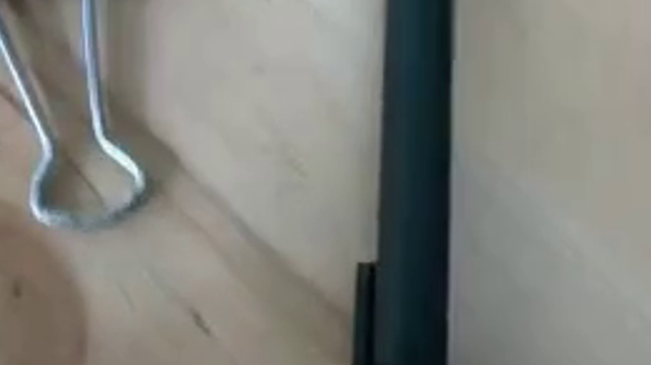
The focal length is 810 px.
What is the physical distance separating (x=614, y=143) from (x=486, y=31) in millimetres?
25

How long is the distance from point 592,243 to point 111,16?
0.247 ft

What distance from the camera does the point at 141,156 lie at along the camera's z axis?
11.4 centimetres

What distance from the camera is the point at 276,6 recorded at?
120 millimetres

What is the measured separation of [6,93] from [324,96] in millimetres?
44

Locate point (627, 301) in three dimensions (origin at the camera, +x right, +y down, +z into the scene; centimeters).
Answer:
(4.3, 1.7, 11.4)

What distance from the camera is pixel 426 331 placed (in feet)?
0.33

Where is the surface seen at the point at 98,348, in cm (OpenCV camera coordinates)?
(-3.0, 2.3, 10.8)

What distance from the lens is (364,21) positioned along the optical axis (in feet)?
0.39

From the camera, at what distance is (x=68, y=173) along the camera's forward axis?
0.11 meters

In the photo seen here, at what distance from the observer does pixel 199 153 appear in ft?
0.38

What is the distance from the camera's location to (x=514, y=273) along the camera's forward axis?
0.11m

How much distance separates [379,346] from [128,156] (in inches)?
1.68

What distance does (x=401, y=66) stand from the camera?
11.0cm

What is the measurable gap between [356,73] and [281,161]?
0.055 feet

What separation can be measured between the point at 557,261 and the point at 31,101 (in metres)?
0.08

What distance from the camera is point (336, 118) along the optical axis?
11.7cm

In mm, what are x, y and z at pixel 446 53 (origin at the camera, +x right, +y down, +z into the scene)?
(17, -17, 113)
